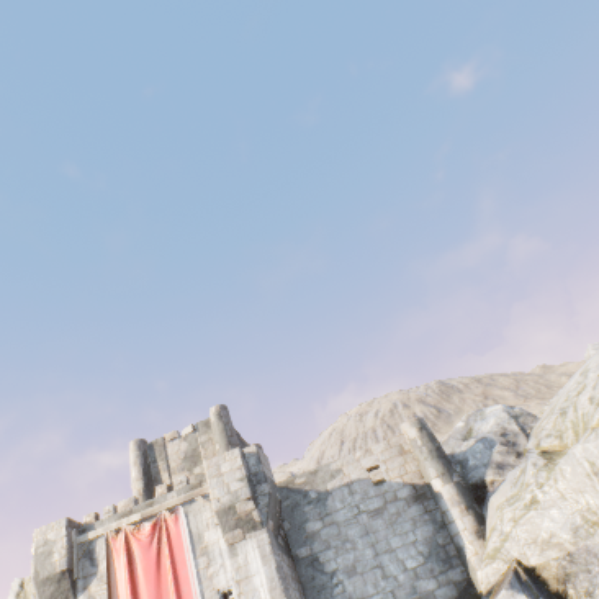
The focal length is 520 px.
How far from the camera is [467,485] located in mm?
21096

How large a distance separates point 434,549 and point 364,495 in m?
2.92

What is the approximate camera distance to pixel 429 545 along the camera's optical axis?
19.6m

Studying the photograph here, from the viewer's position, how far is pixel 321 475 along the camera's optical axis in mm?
21816

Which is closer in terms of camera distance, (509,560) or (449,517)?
(509,560)

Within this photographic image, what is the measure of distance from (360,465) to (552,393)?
234 feet

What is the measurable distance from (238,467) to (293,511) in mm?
3729

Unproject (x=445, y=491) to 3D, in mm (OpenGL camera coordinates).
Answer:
(4938, -6914, -19961)

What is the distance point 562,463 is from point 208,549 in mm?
11557

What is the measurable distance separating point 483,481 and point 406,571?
4.23m

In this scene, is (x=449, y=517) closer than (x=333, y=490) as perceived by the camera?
Yes

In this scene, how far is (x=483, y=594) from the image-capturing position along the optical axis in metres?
17.9

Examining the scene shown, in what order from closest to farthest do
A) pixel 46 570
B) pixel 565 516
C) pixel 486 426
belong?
pixel 565 516, pixel 46 570, pixel 486 426

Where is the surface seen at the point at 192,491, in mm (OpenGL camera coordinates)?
(-4158, -7273, -19305)

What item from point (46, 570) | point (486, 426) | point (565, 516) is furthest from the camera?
point (486, 426)

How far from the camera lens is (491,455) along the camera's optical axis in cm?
2133

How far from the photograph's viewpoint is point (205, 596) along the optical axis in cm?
1731

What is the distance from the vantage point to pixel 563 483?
56.8 ft

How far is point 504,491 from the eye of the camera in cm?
1918

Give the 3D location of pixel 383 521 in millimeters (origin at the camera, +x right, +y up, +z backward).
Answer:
(2863, -8281, -20370)

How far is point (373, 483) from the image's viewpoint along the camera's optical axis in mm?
21569

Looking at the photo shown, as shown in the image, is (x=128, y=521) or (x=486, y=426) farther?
(x=486, y=426)

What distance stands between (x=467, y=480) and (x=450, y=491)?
1675mm
